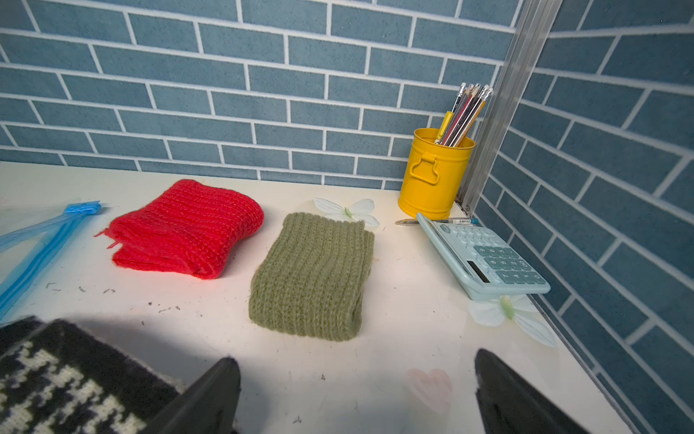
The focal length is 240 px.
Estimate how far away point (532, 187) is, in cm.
37.6
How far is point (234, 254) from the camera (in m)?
0.30
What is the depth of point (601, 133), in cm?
28.6
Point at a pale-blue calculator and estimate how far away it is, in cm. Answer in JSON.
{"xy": [492, 273], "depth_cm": 29.0}
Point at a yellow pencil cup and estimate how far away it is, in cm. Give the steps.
Pixel: (437, 165)
Edges: (406, 167), (460, 182)
Apparent span = sqrt((460 - 406)^2 + (182 - 167)^2) = 56 px
Real span: about 8.7 cm
Distance = focal length * real span / apparent span = 240 * 8.7 / 56 = 37.3 cm
